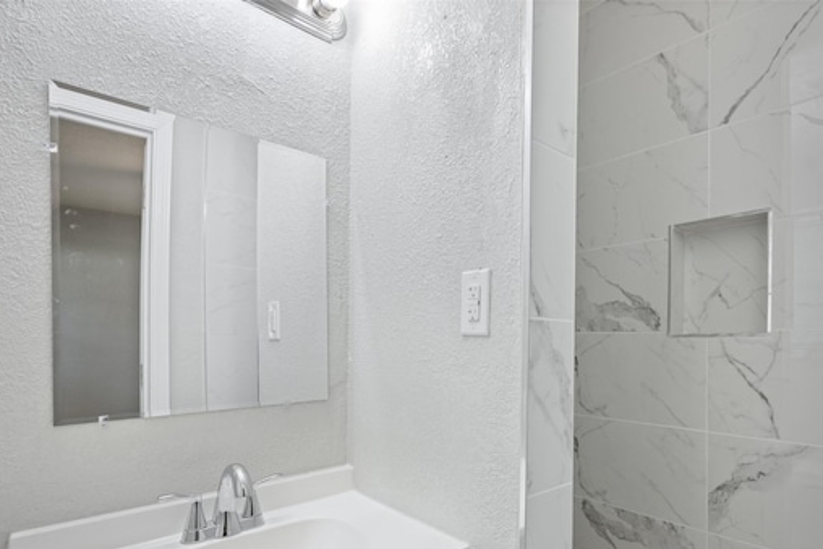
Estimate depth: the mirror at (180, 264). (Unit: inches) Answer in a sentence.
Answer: The distance between the lens and the mirror at (180, 264) is 39.7 inches.
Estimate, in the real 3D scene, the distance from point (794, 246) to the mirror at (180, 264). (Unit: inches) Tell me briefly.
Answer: Straight-line distance, point (794, 246) to the mirror at (180, 264): 45.7 inches.
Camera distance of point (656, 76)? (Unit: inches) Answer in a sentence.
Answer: Seen from the camera, point (656, 76) lies at a depth of 55.6 inches.
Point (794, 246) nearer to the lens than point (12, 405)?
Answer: No.
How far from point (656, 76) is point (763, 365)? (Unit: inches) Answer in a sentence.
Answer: The distance of point (763, 365) from point (656, 76) is about 28.8 inches.
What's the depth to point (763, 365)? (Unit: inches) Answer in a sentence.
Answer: Measured from the camera, point (763, 365) is 48.6 inches away.
